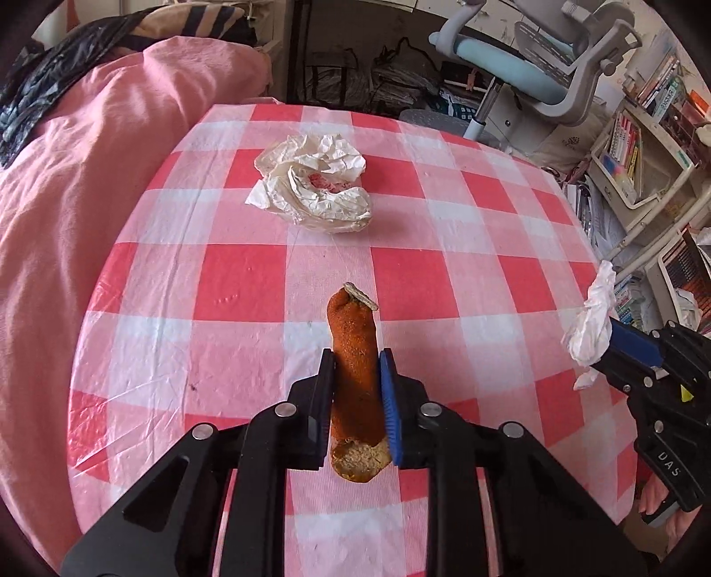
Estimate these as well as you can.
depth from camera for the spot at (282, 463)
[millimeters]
approx. 62 millimeters
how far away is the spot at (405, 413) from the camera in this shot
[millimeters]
approx. 79 millimeters
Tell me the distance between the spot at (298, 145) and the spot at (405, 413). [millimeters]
approx. 200 millimeters
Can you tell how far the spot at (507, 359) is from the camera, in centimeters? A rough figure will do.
approx. 16 centimeters
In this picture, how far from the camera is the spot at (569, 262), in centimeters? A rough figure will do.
approx. 23 centimeters
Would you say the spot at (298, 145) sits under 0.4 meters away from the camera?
yes
